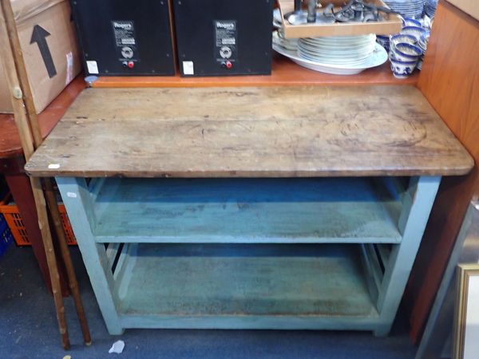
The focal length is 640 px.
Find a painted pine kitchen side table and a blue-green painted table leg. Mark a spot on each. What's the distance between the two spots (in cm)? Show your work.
Painted pine kitchen side table: at (249, 200), depth ≈ 185.2 cm
Blue-green painted table leg: at (406, 248), depth ≈ 173.7 cm
Difference across the image ≈ 44.3 cm
Depth difference = 185.2 − 173.7 = 11.5 cm
Straight-line distance = √(difference across the image² + depth difference²) = √(44.3² + 11.5²) = 45.8 cm
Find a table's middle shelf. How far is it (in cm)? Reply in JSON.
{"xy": [247, 211], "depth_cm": 181.8}
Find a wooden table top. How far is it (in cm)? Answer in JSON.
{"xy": [249, 133], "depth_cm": 165.9}
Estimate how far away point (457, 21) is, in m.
1.63
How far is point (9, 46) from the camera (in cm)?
153.3
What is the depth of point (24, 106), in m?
1.61
